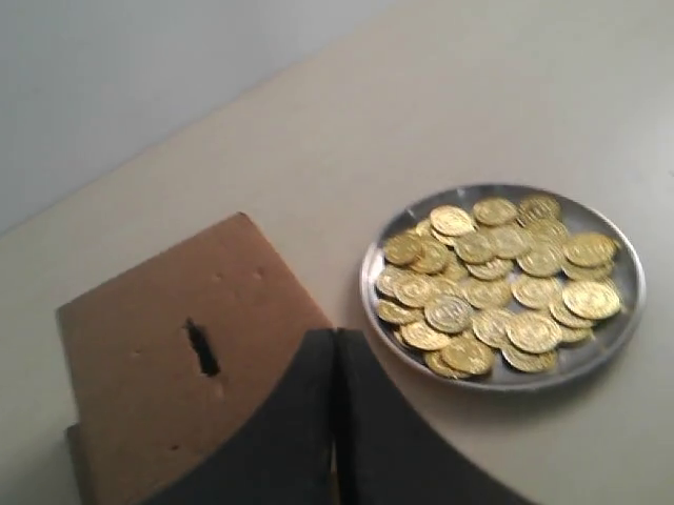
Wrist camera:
(1) Between the box at pixel (x=170, y=346) and the spot at pixel (x=41, y=241), how far is it? No need to be exact. If something is missing from the image, reply 'skip'.
Solution: 36 centimeters
